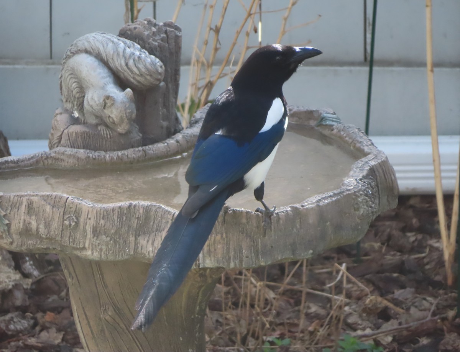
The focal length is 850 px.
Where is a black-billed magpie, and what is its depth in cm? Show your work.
Pixel: (223, 164)
Edge pixels: (138, 327), (288, 46)
Size in pixels = sqrt((288 - 138)^2 + (327 - 46)^2) = 319 px
Physical size ≈ 40.8 cm
Distance from the camera = focal length * physical size / size in pixels = 850 * 40.8 / 319 = 108.7 cm
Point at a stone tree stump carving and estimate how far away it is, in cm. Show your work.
Pixel: (117, 91)
Edge pixels: (50, 148), (179, 36)
Size in pixels = sqrt((179 - 50)^2 + (148 - 36)^2) = 171 px
Physical size ≈ 26.2 cm
Distance from the camera = focal length * physical size / size in pixels = 850 * 26.2 / 171 = 130.2 cm
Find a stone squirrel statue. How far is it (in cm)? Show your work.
Pixel: (105, 78)
Edge pixels: (79, 119), (133, 41)
Size in pixels = sqrt((133 - 79)^2 + (119 - 41)^2) = 95 px
Physical size ≈ 14.3 cm
Distance from the camera = focal length * physical size / size in pixels = 850 * 14.3 / 95 = 127.9 cm
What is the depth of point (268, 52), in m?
1.156
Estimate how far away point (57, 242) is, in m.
1.042
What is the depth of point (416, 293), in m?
1.588
